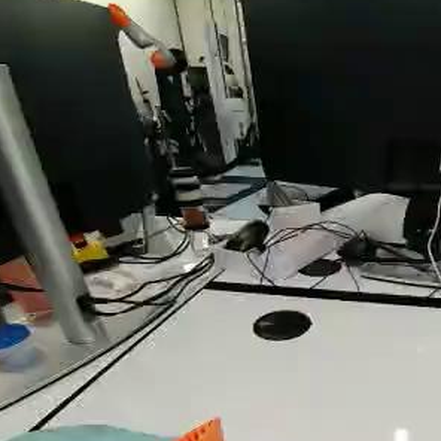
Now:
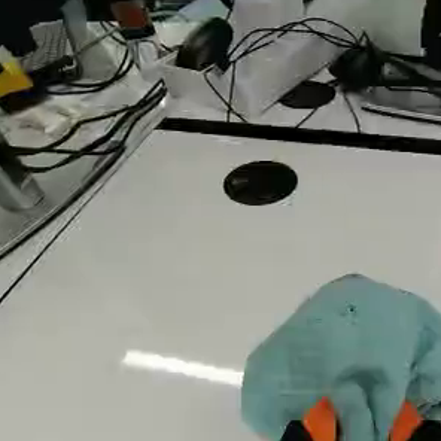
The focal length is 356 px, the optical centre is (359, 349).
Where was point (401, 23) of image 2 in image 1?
[389, 224]
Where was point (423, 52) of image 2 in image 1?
[405, 241]
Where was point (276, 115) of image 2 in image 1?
[296, 280]
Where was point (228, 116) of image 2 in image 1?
[261, 281]
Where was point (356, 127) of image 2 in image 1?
[356, 288]
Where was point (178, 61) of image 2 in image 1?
[227, 246]
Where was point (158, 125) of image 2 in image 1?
[205, 286]
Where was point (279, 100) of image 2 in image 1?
[299, 271]
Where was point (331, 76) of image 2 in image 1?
[338, 256]
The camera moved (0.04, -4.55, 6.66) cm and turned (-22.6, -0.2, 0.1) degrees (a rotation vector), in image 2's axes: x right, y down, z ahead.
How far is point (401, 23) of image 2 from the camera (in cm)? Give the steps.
Match in image 1: (389, 224)
Lens distortion: too large to triangulate
Estimated depth ≈ 51.4 cm
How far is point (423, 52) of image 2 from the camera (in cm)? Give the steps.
Match in image 1: (405, 241)
Lens distortion: small
Corrected for the turn = (405, 241) rotated by (22.6, 0.2, -0.1) degrees = (417, 56)
Shift in x = 417 - 423 = -6 px, too small to triangulate
Estimated depth ≈ 53.5 cm
